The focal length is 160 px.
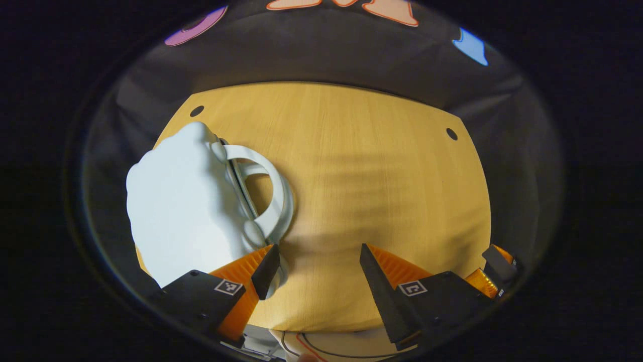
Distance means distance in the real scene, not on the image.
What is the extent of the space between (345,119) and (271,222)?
1.076 ft

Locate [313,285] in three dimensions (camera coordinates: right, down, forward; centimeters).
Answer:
(-1.4, 20.6, 23.5)

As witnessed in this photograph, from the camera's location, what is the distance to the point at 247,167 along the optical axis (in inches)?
9.74

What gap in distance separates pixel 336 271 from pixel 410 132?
432mm

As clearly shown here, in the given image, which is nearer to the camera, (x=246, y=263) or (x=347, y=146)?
(x=246, y=263)

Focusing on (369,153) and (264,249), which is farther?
(369,153)

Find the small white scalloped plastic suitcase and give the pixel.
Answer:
(186,201)

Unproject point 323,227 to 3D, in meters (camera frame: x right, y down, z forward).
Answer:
(0.003, 0.089, 0.281)

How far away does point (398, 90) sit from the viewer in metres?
0.341

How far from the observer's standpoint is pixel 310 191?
0.302 metres

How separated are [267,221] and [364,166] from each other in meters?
0.234

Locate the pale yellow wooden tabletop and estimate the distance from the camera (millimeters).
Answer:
[382, 191], 316 millimeters

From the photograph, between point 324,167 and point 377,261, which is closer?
point 377,261

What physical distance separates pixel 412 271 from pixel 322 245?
0.200 metres

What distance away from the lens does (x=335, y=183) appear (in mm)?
315

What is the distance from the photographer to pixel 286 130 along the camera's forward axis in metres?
0.352

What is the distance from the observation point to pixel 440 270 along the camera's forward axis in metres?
0.239

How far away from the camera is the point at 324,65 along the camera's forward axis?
34.8 centimetres

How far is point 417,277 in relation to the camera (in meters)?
0.076
